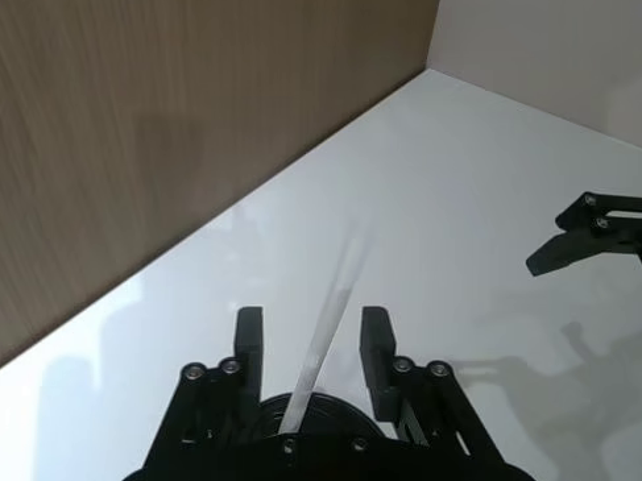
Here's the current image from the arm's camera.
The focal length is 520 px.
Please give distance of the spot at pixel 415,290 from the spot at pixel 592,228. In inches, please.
10.2
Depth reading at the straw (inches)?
16.4
